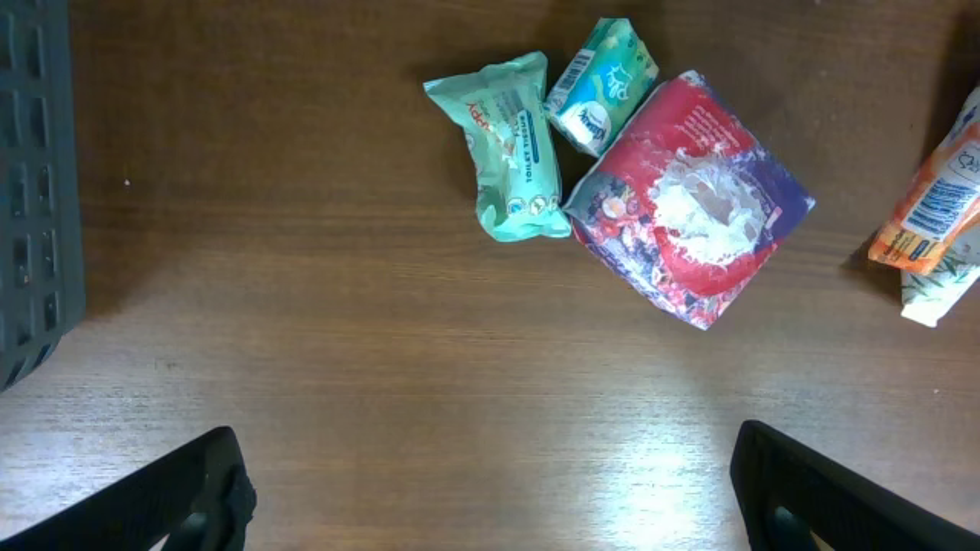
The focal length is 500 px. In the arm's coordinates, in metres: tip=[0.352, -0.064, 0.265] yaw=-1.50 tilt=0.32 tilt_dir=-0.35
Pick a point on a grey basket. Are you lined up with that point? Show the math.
Grey basket: at (42, 277)
Spot straight below the gripper: (438, 263)
Gap right in the image ≈ -0.229 m
Gap up in the image ≈ 0.001 m
Image right, in the arm's axes = (cos(yaw), sin(yaw)) = (cos(-1.50), sin(-1.50)) = (0.071, -0.997)
Image up, in the arm's axes = (-sin(yaw), cos(yaw)) = (0.997, 0.071)
Move = gap right × image right + gap up × image up = -0.229 × (0.071, -0.997) + 0.001 × (0.997, 0.071) = (-0.015, 0.228) m
Goal = tip + move = (0.352, -0.064) + (-0.015, 0.228) = (0.337, 0.164) m
Distance to move = √((-0.015)² + 0.228²) = 0.228 m
Lined up (within 0.02 m)? 0.228 ≥ 0.02, so no
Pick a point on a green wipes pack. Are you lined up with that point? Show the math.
Green wipes pack: at (492, 98)
Spot straight below the gripper: (438, 263)
Gap right in the image ≈ 0.033 m
Gap up in the image ≈ 0.109 m
Image right, in the arm's axes = (cos(yaw), sin(yaw)) = (cos(-1.50), sin(-1.50)) = (0.071, -0.997)
Image up, in the arm's axes = (-sin(yaw), cos(yaw)) = (0.997, 0.071)
Move = gap right × image right + gap up × image up = 0.033 × (0.071, -0.997) + 0.109 × (0.997, 0.071) = (0.111, -0.025) m
Goal = tip + move = (0.352, -0.064) + (0.111, -0.025) = (0.463, -0.089) m
Distance to move = √(0.111² + (-0.025)²) = 0.114 m
Lined up (within 0.02 m)? 0.114 ≥ 0.02, so no
